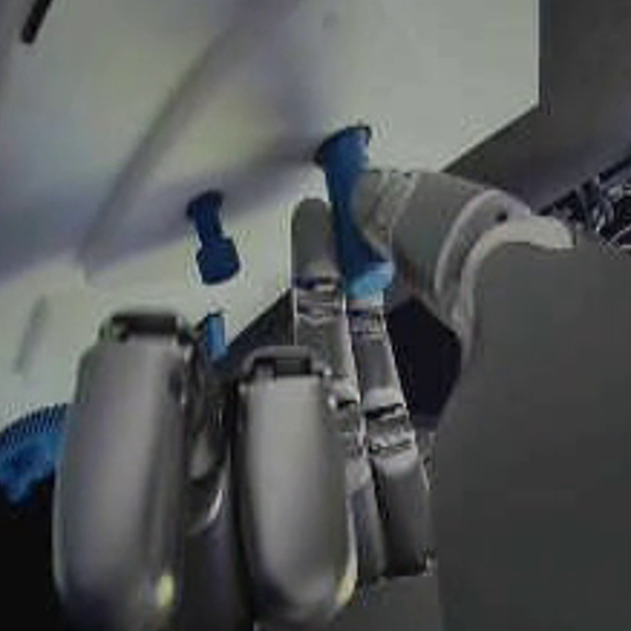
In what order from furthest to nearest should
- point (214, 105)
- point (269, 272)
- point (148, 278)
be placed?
point (269, 272) → point (148, 278) → point (214, 105)

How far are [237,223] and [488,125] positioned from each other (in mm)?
140

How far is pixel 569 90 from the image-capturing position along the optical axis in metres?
0.19

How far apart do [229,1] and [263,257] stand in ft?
0.41

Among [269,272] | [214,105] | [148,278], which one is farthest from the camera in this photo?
[269,272]

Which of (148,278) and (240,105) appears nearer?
(240,105)

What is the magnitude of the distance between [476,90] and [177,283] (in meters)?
0.15

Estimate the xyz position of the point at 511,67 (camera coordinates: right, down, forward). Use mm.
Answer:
(81, -92, 145)

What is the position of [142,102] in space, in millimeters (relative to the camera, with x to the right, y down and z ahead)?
(-44, -40, 87)

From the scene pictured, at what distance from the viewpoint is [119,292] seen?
0.15 metres

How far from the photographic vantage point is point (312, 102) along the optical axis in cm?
11.4

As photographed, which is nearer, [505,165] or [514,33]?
[514,33]

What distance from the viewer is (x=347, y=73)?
11.1 cm

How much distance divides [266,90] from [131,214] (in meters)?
0.05

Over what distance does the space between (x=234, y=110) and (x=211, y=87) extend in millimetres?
10

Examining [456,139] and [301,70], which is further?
[456,139]

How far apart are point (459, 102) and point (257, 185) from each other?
92mm

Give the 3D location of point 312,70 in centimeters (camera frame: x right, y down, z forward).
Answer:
(-0.4, -5.5, 10.4)

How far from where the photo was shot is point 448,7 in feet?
0.33

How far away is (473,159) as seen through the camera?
22.7 centimetres

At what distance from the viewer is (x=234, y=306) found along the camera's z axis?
0.795ft

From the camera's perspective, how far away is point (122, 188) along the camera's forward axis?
0.350 ft

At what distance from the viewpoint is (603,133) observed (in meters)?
0.30
